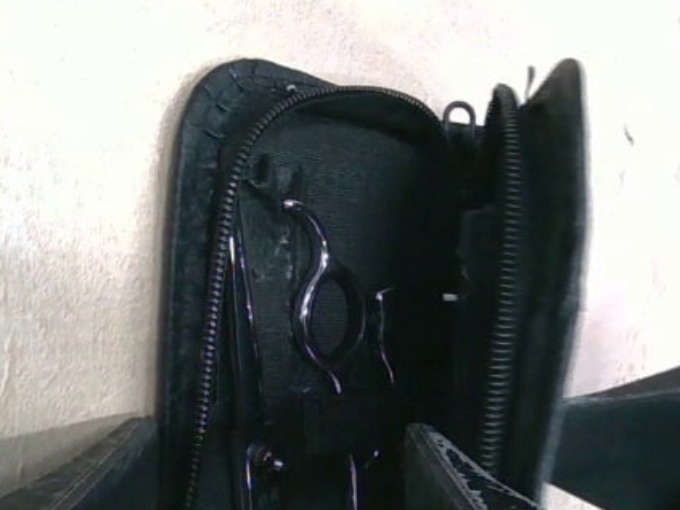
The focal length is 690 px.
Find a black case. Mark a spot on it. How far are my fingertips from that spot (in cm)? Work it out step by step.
Where the fingertips would meet: at (278, 438), depth ≈ 14.8 cm
Black case: at (444, 198), depth ≈ 19.9 cm
Ahead = object depth - fingertip depth = 19.9 - 14.8 = 5.1 cm
Right of the fingertips ≈ 4.5 cm
Down from the fingertips ≈ -6.1 cm
Straight-line distance = √(ahead² + right² + down²) = √(5.1² + 4.5² + (-6.1)²) = 9.1 cm
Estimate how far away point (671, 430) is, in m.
0.218
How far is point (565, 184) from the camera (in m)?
0.153
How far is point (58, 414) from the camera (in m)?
0.137
